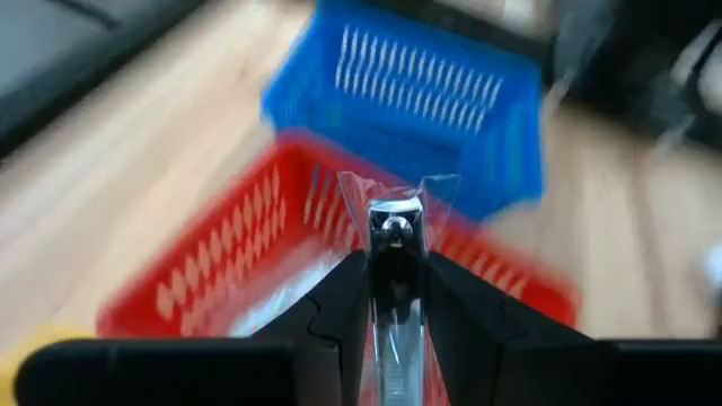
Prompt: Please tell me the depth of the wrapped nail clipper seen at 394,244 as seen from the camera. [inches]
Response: 3.7in or so.

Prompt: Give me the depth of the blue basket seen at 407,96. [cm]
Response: Its depth is about 27.0cm.

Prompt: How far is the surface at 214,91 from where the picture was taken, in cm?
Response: The surface at 214,91 sits about 25.3cm away.

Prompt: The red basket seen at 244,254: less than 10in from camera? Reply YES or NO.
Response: YES

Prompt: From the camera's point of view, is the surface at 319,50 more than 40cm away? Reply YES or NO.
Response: NO

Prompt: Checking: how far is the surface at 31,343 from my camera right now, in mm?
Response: 152mm.

